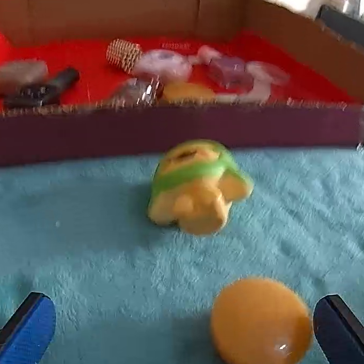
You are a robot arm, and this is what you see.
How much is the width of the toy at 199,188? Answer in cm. 4.2 centimetres
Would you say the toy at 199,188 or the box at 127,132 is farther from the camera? The box
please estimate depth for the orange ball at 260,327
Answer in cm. 9.9 centimetres
